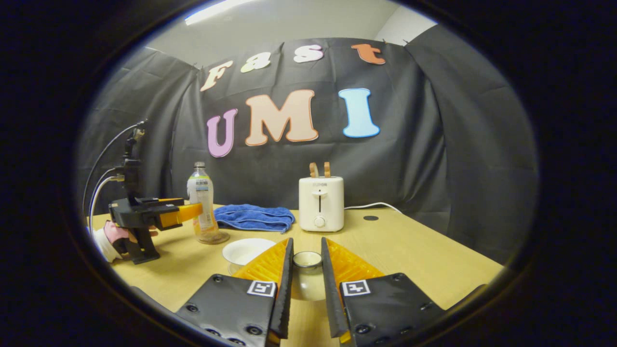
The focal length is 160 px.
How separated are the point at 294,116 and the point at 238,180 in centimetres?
52.8

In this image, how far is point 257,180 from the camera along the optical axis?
2.714 ft

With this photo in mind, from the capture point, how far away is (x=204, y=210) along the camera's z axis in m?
0.300

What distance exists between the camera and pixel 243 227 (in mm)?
431

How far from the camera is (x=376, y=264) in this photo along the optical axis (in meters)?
0.226

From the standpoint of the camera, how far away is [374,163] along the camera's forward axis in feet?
2.192

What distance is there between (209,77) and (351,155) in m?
1.495

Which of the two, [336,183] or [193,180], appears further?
[336,183]

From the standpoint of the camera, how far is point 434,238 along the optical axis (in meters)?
0.269

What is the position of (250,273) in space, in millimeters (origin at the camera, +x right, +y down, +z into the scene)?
(-39, 71, 77)

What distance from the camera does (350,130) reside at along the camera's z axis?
718 millimetres

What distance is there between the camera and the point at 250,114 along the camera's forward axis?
2.705 feet

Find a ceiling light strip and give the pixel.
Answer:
(214, 9)

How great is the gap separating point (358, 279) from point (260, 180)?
0.811 meters

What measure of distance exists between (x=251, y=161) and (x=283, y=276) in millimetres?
833

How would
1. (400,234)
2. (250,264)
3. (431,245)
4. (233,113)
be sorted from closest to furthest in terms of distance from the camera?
(250,264) → (431,245) → (400,234) → (233,113)

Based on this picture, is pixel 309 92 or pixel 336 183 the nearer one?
pixel 336 183

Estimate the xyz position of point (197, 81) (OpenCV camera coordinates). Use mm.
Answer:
(-1106, -1081, 928)
